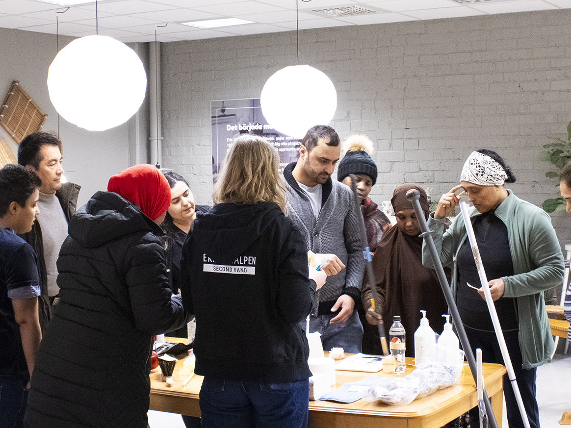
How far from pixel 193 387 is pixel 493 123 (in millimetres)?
5250

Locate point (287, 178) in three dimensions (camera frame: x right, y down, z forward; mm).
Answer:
(9, -170, 4499)

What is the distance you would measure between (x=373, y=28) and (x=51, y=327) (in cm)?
603

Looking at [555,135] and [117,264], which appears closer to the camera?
[117,264]

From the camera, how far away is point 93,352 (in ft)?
10.4

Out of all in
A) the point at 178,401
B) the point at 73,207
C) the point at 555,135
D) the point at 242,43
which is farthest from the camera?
the point at 242,43

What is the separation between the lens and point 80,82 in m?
3.96

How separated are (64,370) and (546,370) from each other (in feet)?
16.0

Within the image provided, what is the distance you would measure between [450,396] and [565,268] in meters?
0.76

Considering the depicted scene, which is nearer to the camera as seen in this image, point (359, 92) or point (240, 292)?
point (240, 292)

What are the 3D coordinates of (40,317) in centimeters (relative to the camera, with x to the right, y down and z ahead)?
(-108, 46, 413)

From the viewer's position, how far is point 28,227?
3.82 m

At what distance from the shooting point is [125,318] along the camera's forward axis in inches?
125

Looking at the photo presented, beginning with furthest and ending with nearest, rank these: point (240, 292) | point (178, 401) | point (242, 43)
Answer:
point (242, 43)
point (178, 401)
point (240, 292)

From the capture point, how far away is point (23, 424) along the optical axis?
12.5ft

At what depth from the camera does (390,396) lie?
3.32 meters

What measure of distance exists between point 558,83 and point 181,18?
10.7 ft

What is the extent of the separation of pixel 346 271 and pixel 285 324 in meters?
1.48

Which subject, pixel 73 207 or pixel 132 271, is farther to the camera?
pixel 73 207

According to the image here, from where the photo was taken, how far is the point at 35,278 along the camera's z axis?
3.62 m

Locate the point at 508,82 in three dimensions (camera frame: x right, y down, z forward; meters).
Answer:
(1.93, -1.14, 8.06)

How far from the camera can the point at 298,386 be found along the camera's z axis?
3080 mm

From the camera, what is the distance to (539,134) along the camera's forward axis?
314 inches
